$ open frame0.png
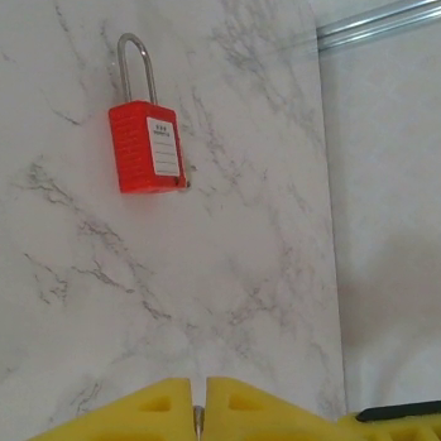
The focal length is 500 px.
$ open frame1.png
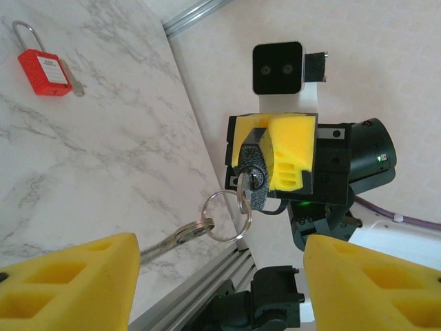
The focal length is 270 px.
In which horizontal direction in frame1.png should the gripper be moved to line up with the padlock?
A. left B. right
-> A. left
